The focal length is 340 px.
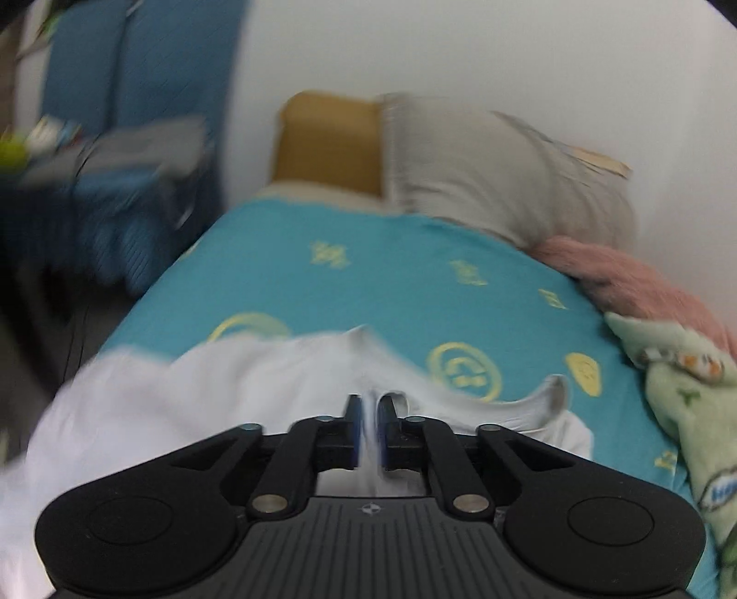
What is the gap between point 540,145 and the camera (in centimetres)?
58.8

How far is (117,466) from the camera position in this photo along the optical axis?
15.5 cm

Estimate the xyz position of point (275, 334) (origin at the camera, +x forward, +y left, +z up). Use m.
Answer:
(0.301, 0.086, -0.012)

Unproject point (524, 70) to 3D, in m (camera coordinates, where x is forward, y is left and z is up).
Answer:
(0.612, -0.378, 0.614)

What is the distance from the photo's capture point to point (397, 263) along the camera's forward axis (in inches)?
17.61

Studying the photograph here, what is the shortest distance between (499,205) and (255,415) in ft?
1.841

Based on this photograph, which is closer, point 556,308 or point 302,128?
point 556,308

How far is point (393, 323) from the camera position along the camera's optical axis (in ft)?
1.160

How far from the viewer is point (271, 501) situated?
0.202 feet

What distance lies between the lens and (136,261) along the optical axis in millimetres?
548

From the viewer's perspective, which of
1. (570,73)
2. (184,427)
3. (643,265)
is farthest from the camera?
(570,73)

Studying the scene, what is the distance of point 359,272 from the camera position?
1.359 feet

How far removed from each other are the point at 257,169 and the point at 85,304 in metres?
0.622

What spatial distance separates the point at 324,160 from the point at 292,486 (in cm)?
69.1

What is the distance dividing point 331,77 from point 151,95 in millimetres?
500

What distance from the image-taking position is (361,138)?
2.049ft

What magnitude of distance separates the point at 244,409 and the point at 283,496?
162 mm

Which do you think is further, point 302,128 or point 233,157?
point 233,157

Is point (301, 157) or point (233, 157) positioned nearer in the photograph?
point (301, 157)

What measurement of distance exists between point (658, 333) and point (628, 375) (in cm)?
8.1

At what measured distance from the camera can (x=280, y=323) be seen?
31.3 cm

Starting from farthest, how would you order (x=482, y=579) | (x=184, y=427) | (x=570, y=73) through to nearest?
1. (x=570, y=73)
2. (x=184, y=427)
3. (x=482, y=579)

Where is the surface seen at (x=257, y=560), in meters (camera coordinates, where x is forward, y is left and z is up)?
(0.045, 0.019, -0.040)
